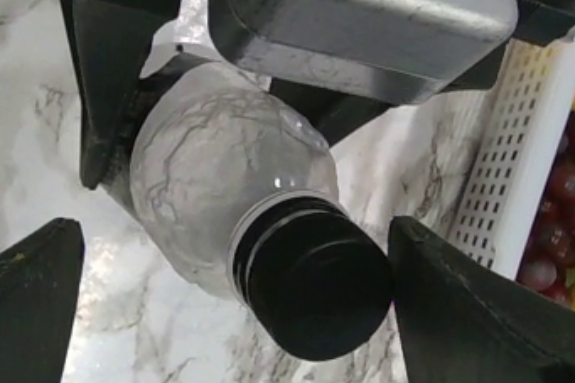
1. If this photo were printed and then turned round through a full circle, which side would the basket @ (508,203) be on, left or right?
a) left b) right
b
2. Is it false that the bottle @ (233,172) is smaller than the black cap @ (312,277) in real life?
a) no b) yes
b
3. If the bottle @ (233,172) were laid flat and centered on top of the black cap @ (312,277), would it overhang the edges?
a) yes b) no
a
4. Laying a cloth over one half of the frame, left or right, which half leaves the part of the basket @ (508,203) covered?
a) left b) right
b
